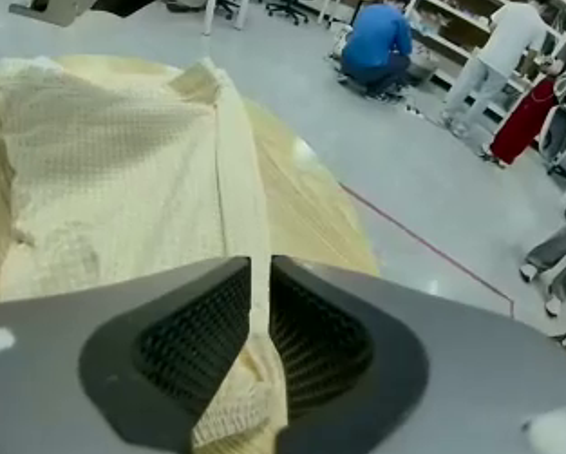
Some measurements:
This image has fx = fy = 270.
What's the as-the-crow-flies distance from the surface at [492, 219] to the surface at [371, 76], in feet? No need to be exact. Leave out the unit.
5
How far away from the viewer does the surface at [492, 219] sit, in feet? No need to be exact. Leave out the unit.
6
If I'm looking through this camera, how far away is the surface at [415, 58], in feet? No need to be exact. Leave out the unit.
8
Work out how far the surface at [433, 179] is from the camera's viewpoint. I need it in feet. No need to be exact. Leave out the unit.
6
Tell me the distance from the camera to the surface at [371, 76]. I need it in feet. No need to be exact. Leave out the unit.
6
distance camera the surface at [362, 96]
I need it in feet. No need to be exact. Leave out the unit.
7
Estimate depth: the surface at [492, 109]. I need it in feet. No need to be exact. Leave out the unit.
10
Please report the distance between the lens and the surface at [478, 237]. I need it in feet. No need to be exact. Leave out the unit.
5
